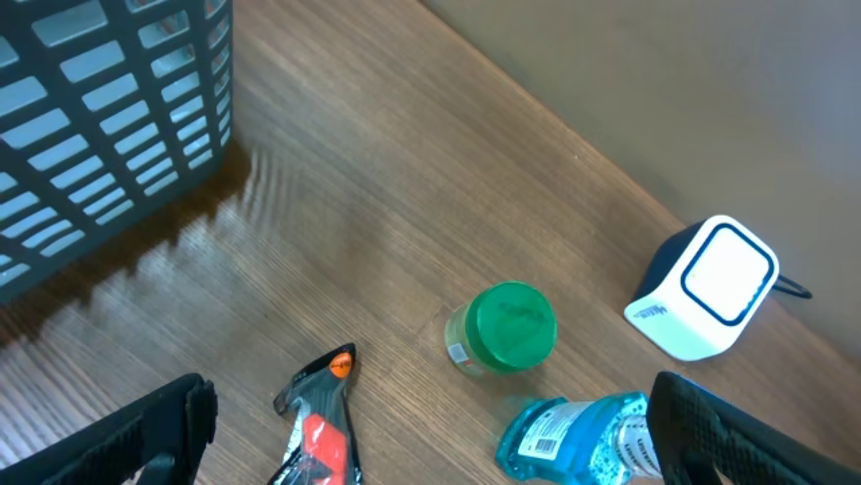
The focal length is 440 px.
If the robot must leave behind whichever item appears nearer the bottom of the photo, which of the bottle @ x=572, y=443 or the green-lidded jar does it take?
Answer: The green-lidded jar
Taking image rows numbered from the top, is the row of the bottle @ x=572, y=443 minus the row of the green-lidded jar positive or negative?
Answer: Positive
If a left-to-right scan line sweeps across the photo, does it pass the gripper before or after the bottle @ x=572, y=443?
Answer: Before
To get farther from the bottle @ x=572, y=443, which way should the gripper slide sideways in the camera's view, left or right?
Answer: Left
